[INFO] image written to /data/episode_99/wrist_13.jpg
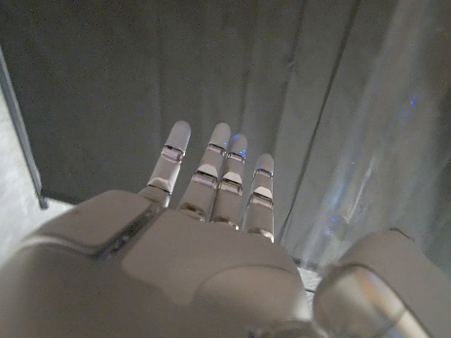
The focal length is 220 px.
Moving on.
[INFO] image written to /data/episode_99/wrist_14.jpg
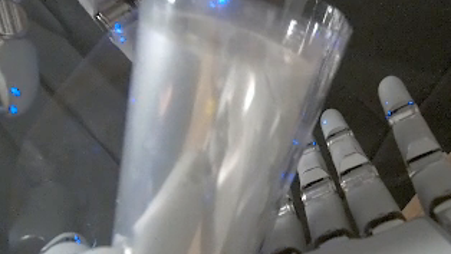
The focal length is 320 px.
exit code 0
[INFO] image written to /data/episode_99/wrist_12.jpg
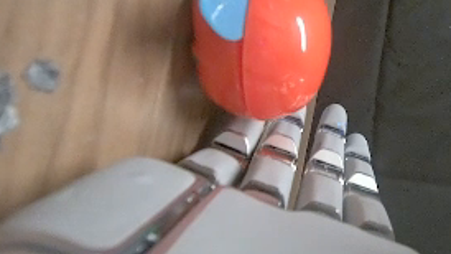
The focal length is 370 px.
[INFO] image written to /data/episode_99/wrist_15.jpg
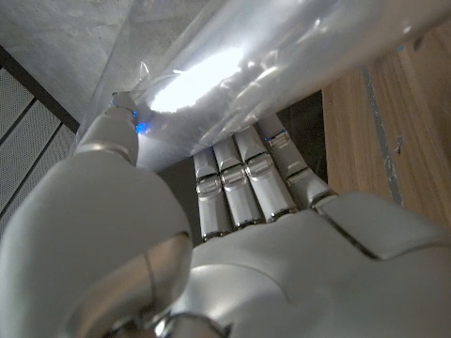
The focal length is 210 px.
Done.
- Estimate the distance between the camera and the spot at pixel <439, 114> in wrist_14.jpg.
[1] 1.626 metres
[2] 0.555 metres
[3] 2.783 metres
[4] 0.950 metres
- 2
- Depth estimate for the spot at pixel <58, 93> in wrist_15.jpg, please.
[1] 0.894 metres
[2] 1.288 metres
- 2
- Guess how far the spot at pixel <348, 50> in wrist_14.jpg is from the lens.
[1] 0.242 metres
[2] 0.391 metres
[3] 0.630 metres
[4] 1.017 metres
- 3
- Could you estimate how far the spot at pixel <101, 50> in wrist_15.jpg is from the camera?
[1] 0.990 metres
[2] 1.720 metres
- 1
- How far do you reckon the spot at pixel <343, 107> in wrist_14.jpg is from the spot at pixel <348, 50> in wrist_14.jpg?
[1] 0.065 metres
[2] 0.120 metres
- 2
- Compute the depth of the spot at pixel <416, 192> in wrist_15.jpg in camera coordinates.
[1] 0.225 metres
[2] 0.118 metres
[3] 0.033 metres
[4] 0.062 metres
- 1
